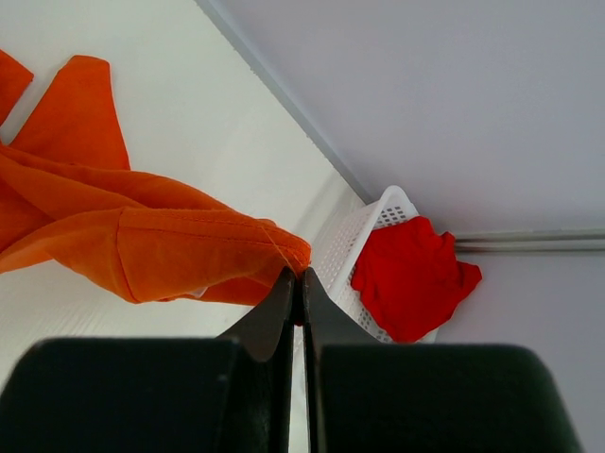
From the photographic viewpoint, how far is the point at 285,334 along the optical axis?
0.079 m

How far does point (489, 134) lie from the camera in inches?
19.20

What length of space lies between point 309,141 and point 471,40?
26.9cm

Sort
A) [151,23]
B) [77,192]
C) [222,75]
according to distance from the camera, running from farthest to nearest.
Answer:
[222,75], [151,23], [77,192]

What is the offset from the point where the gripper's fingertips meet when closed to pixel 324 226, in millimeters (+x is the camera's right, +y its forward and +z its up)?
(37, 455, 18)

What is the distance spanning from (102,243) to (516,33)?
0.424 m

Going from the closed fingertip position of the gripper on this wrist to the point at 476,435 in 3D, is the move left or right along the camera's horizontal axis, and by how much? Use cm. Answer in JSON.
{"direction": "right", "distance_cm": 1.6}

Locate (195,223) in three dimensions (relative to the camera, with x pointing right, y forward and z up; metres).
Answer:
(-0.049, 0.166, 0.001)

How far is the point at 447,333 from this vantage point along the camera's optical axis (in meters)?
0.635

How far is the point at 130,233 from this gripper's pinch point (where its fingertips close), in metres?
0.088

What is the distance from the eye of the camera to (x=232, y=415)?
0.034 meters

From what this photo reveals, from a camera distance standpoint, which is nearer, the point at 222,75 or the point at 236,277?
the point at 236,277

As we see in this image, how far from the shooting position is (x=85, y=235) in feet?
0.649

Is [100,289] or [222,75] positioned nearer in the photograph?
[100,289]

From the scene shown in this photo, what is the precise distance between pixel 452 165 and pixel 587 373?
33.1 cm

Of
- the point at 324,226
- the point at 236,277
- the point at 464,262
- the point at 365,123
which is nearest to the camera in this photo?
the point at 236,277

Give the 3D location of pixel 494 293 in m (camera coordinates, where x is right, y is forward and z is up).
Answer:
(0.324, 0.624, -0.115)

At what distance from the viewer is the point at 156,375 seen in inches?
1.22

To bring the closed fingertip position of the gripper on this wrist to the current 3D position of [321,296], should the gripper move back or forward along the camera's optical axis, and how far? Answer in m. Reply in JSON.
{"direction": "back", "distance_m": 0.044}

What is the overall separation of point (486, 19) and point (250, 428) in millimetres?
450

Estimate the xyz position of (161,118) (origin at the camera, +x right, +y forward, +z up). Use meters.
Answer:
(-0.166, 0.427, 0.125)

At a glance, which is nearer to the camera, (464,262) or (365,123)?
(365,123)

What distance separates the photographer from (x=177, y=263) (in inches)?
6.80

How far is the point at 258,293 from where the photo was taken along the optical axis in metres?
0.176

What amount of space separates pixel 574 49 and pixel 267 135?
36.7 centimetres

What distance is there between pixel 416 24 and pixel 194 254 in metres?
0.379

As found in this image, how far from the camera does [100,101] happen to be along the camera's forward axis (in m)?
0.378
